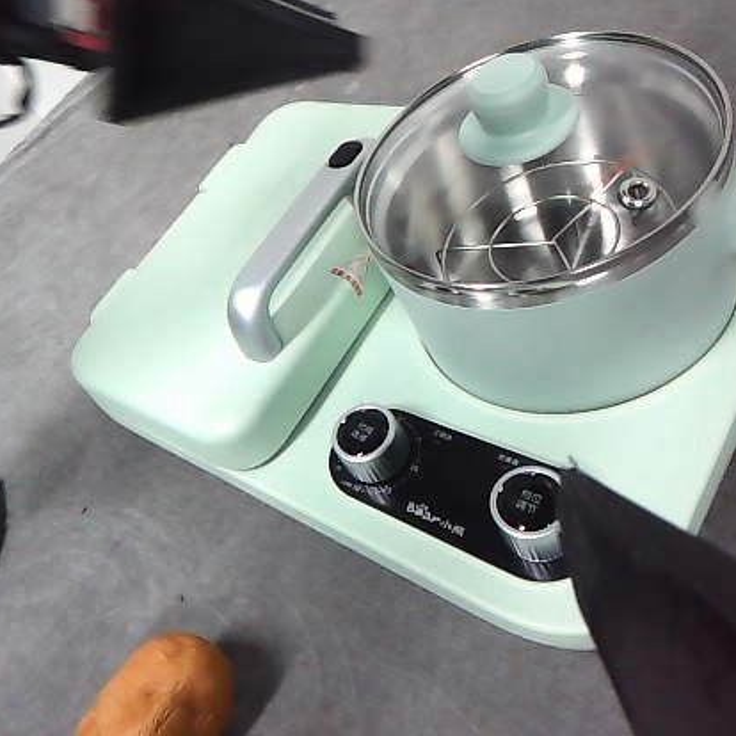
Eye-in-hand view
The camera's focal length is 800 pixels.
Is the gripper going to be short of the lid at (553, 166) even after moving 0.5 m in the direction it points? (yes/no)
no
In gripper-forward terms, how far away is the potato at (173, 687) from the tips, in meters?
0.177 m
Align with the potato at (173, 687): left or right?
left
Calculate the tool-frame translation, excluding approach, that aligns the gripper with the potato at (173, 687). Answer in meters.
left 0.050 m; down 0.225 m
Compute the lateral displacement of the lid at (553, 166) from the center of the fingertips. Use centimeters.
right 11.5 cm
